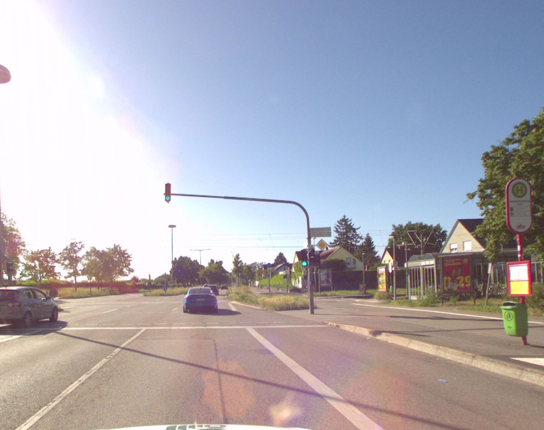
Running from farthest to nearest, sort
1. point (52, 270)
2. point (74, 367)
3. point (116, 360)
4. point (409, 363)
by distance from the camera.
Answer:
1. point (52, 270)
2. point (409, 363)
3. point (116, 360)
4. point (74, 367)

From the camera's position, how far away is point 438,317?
15.3 m

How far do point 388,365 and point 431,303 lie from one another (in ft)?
53.5

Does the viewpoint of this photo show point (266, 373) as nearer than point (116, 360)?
Yes

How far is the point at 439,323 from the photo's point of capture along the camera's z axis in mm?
12787

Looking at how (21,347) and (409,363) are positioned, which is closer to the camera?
(409,363)

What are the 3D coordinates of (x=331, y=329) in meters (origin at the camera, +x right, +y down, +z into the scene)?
(1.83, 3.67, 12.34)

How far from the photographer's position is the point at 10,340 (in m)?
8.70

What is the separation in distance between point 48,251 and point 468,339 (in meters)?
71.3

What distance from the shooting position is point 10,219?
4600cm

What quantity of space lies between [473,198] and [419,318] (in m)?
5.20

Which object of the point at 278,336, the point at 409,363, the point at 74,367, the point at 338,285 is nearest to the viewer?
the point at 74,367

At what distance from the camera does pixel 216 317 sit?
53.2 feet

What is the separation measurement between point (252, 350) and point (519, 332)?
281 inches

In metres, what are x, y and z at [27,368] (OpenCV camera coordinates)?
(-4.32, 2.63, 5.58)

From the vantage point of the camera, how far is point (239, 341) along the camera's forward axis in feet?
30.7

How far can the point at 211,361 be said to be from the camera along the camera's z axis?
675 cm

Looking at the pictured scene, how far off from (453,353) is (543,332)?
448cm

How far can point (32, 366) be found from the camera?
5.78 meters

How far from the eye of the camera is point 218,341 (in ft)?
30.8

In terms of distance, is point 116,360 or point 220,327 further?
point 220,327

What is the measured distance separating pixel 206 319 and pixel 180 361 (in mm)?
8867

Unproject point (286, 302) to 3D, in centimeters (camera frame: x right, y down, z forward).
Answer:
(72, 494, 2170)
